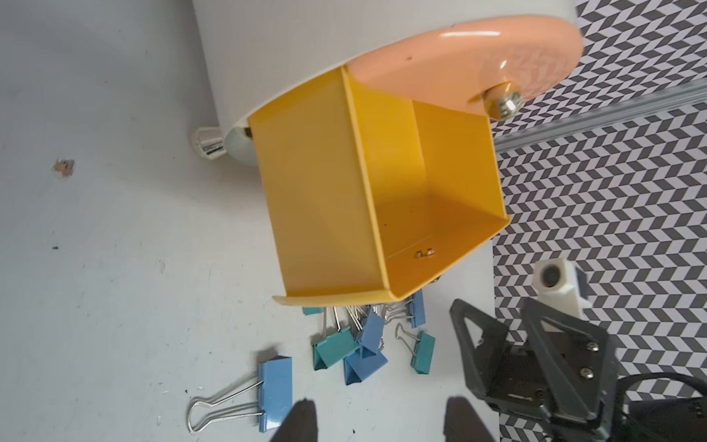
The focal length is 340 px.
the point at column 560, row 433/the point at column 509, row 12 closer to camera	the point at column 509, row 12
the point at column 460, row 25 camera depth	13.3 centimetres
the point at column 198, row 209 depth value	27.0 centimetres
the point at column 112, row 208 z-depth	22.5 centimetres
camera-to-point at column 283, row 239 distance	19.3 centimetres
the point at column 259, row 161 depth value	19.5 centimetres
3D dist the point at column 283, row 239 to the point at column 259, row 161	4.4 centimetres
